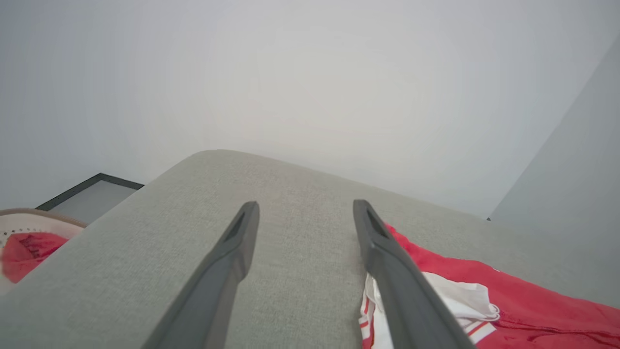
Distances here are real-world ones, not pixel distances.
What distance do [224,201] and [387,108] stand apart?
1.661ft

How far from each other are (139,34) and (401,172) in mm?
866

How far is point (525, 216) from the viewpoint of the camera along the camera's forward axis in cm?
74.1

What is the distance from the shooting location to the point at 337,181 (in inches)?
19.85

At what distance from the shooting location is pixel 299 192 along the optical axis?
16.91 inches

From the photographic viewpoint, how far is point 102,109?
77.9 centimetres

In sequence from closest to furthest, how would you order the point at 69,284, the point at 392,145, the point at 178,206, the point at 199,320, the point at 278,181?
the point at 199,320, the point at 69,284, the point at 178,206, the point at 278,181, the point at 392,145

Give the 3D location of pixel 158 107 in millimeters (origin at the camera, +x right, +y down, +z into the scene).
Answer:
(-482, -185, 751)

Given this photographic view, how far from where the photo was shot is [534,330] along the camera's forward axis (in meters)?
0.266

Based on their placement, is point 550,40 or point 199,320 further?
point 550,40

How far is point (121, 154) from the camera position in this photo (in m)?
0.856

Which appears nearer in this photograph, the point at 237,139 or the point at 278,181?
the point at 278,181

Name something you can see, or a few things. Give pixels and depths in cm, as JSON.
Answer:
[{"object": "garment", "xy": [509, 300], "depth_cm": 28.7}]

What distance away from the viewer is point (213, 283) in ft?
0.217

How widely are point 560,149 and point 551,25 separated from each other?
0.375 metres

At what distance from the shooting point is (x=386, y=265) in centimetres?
7.1

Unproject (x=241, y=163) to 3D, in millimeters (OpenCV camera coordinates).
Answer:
(-140, -6, 499)

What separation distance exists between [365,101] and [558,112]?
1.689ft
